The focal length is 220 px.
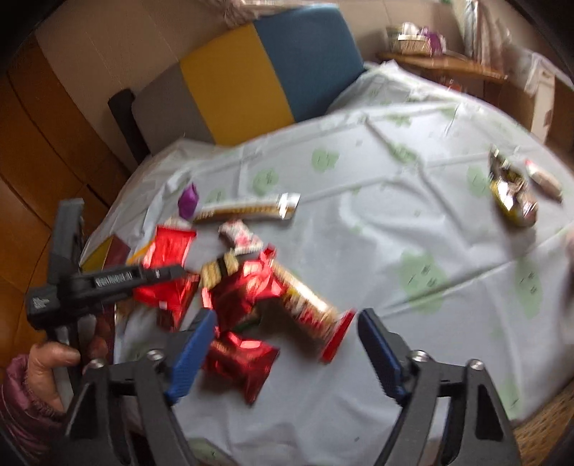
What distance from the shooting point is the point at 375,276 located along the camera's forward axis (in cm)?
19.3

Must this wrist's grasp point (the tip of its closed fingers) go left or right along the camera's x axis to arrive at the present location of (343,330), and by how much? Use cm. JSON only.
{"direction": "right", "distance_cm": 4.4}

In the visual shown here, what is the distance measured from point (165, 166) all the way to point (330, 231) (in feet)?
2.043

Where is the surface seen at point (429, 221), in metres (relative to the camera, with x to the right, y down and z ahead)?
(0.157, -0.032, 0.202)

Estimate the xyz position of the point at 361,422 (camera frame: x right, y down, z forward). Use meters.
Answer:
(0.059, 0.132, 0.123)

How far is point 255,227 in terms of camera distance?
0.285 m

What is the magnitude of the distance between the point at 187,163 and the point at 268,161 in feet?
1.280

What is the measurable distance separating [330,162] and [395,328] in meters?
0.255

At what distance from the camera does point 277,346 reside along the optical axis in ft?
0.610

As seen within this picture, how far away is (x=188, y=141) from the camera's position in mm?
835

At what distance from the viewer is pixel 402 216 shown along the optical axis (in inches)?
8.62

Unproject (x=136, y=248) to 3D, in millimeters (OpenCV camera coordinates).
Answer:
(-300, -3, 372)

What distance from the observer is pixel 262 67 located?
671 millimetres

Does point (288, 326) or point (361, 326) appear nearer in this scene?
point (361, 326)

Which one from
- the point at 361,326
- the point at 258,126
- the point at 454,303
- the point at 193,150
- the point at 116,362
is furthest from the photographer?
the point at 258,126

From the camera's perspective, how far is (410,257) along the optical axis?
7.46 inches

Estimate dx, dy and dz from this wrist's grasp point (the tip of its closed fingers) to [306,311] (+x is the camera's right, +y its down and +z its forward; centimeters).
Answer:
(1.5, 1.2, 4.1)

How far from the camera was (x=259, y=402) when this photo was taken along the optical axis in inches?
6.23

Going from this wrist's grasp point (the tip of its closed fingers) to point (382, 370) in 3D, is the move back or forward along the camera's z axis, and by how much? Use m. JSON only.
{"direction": "back", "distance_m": 0.054}

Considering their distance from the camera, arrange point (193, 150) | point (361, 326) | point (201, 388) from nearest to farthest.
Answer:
point (361, 326), point (201, 388), point (193, 150)

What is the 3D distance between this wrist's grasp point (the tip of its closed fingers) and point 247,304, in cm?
6.4

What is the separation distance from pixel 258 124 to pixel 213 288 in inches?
34.57

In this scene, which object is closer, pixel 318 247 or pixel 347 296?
pixel 347 296

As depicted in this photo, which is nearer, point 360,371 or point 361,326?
point 361,326

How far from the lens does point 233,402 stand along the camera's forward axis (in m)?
0.164

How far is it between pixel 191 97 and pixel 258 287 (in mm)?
1009

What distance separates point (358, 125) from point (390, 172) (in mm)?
155
